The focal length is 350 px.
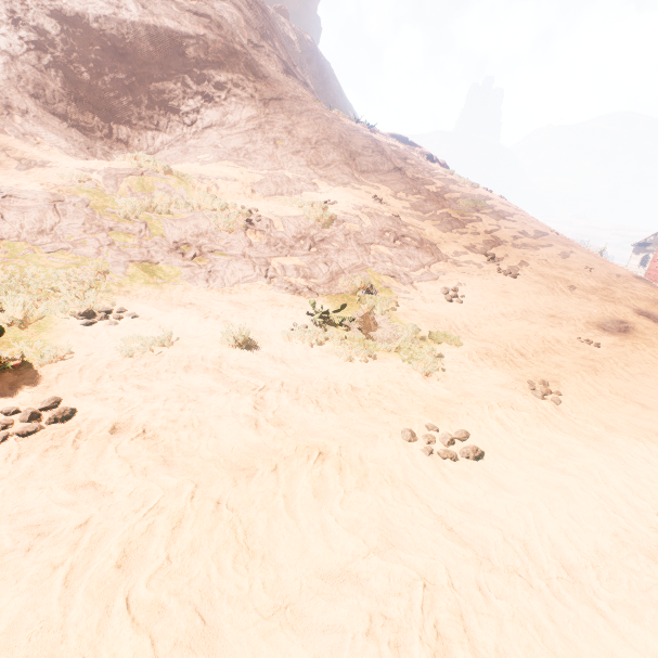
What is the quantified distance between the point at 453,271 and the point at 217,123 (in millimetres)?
11417

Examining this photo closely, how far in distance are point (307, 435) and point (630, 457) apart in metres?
4.00

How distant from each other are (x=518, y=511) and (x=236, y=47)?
2027 centimetres

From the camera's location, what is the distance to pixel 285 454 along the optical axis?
3.35m

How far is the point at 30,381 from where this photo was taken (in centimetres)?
380

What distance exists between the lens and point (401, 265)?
1020cm

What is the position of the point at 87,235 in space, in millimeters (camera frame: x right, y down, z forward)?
(-5021, -1937, 7256)

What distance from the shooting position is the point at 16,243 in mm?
6611

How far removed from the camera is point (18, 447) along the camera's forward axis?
2.89 m

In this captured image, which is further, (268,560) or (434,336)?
(434,336)

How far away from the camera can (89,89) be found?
41.6 ft

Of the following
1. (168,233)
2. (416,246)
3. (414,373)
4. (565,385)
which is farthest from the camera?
(416,246)

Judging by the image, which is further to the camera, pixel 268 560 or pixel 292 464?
pixel 292 464

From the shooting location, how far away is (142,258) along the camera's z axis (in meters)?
7.43

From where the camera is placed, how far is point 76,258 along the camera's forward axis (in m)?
6.80

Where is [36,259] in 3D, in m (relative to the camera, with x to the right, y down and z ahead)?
(-5.43, -1.29, 6.49)

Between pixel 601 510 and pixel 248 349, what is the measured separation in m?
4.64

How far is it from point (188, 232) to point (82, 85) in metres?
9.42

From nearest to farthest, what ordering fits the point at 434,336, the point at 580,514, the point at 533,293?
the point at 580,514 → the point at 434,336 → the point at 533,293

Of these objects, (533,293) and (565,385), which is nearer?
(565,385)

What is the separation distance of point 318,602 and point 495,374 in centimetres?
507

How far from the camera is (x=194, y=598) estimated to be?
6.72 ft

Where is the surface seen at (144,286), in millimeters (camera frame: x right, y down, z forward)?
(-3672, -842, 6950)
